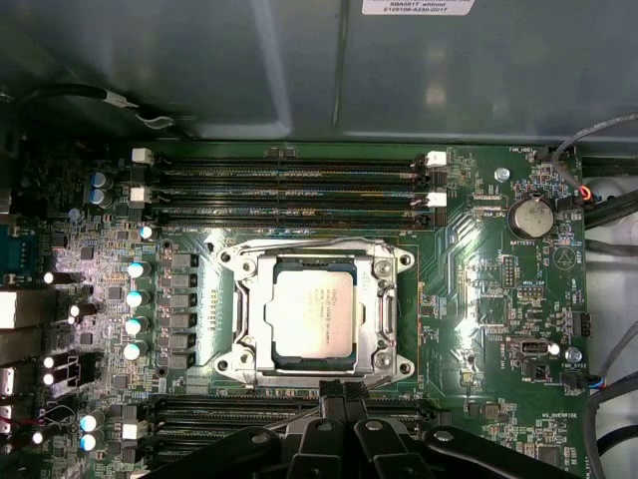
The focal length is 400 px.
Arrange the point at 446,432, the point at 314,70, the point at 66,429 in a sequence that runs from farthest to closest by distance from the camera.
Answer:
1. the point at 66,429
2. the point at 314,70
3. the point at 446,432

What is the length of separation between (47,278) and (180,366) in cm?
8.0

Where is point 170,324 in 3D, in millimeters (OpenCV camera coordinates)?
(-75, 41, 199)

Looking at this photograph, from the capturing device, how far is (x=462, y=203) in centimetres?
20.9

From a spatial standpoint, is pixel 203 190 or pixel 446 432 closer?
pixel 446 432

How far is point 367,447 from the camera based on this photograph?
0.333 ft

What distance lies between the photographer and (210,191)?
0.210 m

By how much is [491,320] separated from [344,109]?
0.131m

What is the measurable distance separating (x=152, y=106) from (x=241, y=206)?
63 millimetres

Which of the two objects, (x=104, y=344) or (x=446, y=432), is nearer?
(x=446, y=432)

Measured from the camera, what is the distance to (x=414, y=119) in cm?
18.6

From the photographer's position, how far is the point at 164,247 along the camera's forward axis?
209 millimetres

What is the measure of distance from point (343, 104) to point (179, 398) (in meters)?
0.164

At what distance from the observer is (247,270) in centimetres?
20.2

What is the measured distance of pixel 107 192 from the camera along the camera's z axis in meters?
0.206

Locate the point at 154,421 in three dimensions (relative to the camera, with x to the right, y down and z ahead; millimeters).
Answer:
(-81, 87, 192)

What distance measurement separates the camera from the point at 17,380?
0.192 m

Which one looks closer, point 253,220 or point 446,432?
point 446,432

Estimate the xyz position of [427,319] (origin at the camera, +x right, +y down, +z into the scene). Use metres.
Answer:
(0.056, 0.039, 0.205)

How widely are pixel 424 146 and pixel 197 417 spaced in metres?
0.183

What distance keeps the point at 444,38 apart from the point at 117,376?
0.212 meters

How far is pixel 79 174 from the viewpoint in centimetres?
21.2

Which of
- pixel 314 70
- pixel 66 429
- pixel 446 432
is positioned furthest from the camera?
pixel 66 429
